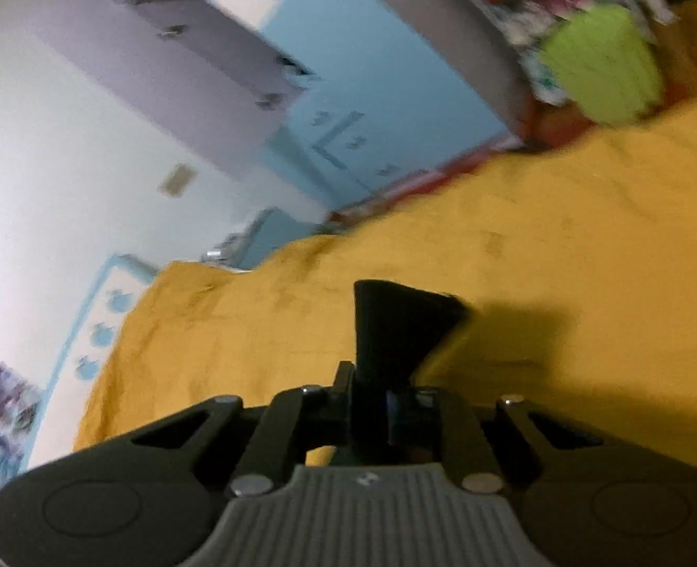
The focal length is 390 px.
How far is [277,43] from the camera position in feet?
3.620

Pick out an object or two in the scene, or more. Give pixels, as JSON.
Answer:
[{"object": "bedspread", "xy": [583, 266]}, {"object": "green bin", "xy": [604, 66]}, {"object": "pale wall", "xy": [33, 161]}]

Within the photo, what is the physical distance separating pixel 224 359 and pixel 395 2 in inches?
37.76

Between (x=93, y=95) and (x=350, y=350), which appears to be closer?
(x=350, y=350)

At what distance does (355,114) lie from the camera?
4.248ft

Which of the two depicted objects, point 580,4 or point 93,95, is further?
point 93,95

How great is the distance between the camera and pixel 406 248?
0.313 metres

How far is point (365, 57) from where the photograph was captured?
3.456 ft

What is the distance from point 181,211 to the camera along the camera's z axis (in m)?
1.664

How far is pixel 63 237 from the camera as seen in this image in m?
1.388

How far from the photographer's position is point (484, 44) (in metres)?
1.023

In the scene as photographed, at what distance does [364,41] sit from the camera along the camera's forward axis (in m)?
1.001

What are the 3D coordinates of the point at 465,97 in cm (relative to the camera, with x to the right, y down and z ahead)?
(34.3, -55.6, 105.2)

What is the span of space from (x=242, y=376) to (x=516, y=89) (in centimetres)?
124.2

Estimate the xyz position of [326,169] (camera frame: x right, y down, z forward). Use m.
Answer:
(-0.096, -0.488, 1.653)

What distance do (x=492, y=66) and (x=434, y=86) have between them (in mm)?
212

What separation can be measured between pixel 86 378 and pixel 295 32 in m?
1.545

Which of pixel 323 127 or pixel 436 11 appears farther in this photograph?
pixel 323 127
